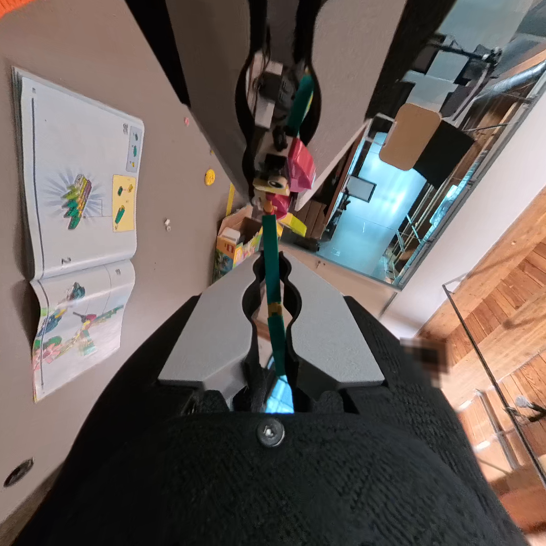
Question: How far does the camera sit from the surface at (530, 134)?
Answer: 2677 millimeters

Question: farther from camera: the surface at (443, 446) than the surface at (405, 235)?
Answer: Nope

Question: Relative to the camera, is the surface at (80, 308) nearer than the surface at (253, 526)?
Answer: Nope

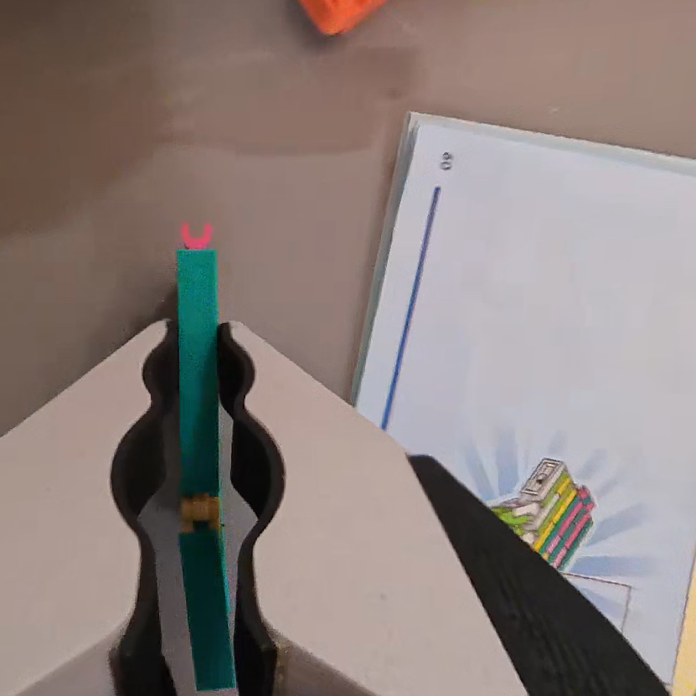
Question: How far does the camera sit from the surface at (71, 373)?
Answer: 157 millimeters

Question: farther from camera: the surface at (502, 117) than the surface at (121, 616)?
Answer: Yep

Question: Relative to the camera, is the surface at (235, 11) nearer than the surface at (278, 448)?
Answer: Nope

